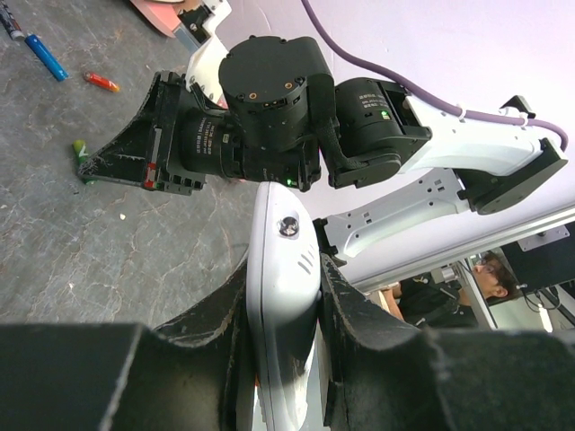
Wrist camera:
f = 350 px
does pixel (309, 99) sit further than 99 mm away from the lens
yes
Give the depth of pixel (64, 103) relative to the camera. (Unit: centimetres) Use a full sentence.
In camera coordinates, pixel (64, 103) has a depth of 34.2 cm.
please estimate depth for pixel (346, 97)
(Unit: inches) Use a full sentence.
In camera coordinates, pixel (346, 97) has a depth of 11.0 in.
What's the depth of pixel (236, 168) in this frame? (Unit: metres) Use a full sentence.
Pixel (236, 168) lies at roughly 0.289 m from the camera.
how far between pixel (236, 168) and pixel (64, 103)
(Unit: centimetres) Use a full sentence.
Pixel (236, 168) and pixel (64, 103) are 19.9 cm apart.
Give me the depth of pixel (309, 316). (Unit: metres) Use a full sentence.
Pixel (309, 316) appears at a camera distance of 0.102 m.
